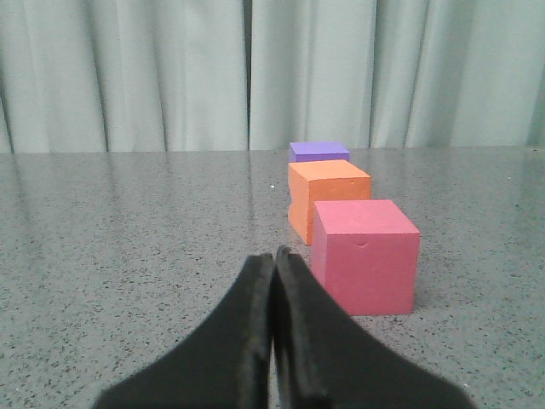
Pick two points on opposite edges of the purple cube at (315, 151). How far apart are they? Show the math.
Physical span ≈ 6.8 cm
Endpoints: (289, 151), (349, 151)
Apparent span = 349 - 289 = 60 px
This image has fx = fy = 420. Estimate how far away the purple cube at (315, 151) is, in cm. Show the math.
Distance from the camera = focal length * physical span / apparent span = 420 * 6.8 / 60 = 47.6 cm
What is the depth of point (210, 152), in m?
0.715
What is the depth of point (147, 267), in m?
0.340
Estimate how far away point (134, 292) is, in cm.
30.5
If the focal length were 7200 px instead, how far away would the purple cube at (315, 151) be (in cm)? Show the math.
Distance from the camera = focal length * physical span / apparent span = 7200 * 6.8 / 60 = 816.0 cm
